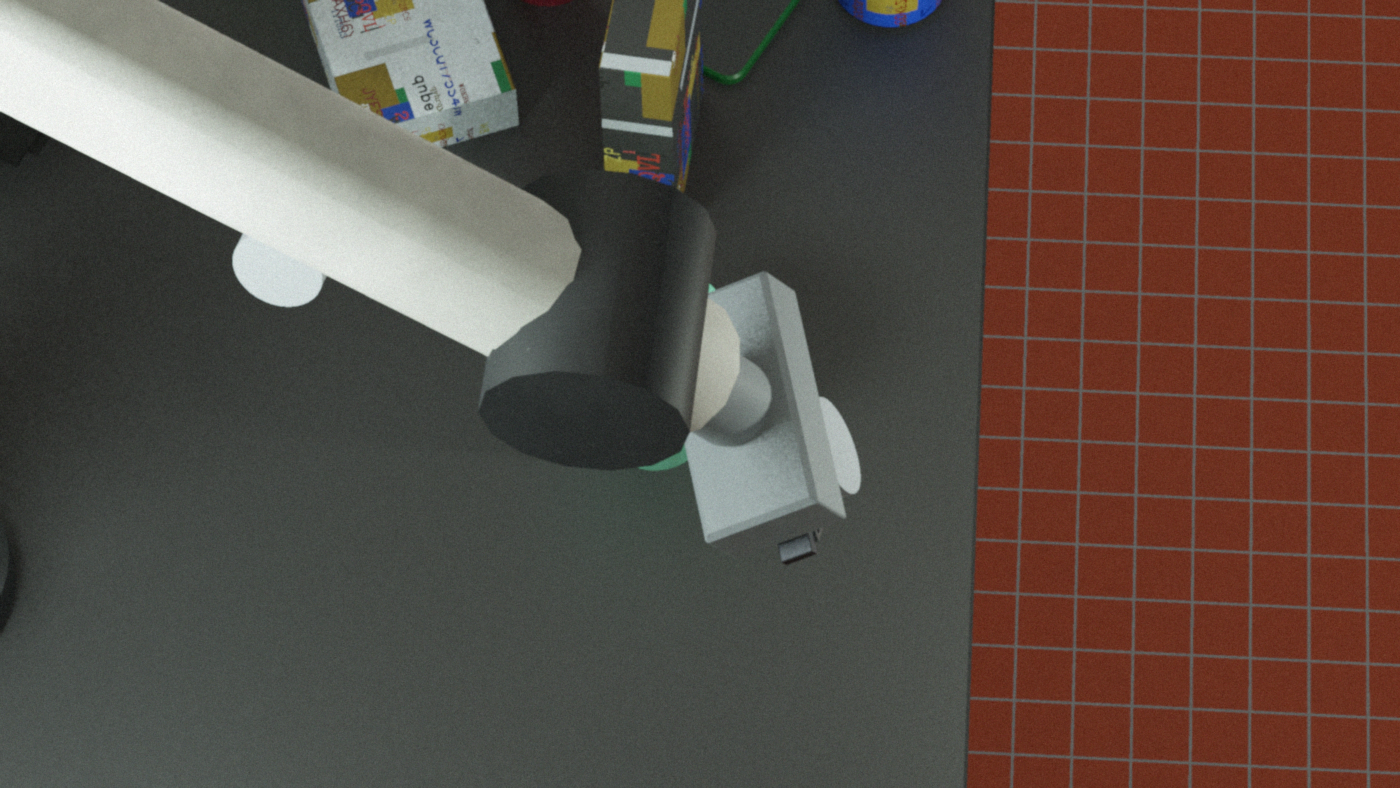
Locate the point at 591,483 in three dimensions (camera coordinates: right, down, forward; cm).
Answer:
(-5.8, 4.8, 254.4)

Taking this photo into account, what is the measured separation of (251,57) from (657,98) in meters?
0.530

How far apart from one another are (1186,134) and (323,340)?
1241 millimetres

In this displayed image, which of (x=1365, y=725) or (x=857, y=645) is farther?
(x=1365, y=725)

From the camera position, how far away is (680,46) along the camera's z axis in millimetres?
2495

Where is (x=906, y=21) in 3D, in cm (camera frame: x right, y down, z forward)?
(11.6, -20.9, 266.5)

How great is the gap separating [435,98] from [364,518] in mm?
243

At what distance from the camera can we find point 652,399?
6.602ft

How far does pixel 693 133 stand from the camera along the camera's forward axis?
2.632 m

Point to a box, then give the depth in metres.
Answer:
(651,87), 2.477 metres

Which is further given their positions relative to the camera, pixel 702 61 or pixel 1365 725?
pixel 1365 725

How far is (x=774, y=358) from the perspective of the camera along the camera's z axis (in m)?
2.176

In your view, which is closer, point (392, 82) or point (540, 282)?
point (540, 282)

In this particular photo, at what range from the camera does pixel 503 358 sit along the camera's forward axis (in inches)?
79.59

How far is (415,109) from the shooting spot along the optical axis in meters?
2.606

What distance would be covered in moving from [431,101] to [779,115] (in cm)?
19.6

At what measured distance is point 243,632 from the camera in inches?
98.65

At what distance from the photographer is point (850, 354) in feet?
8.458
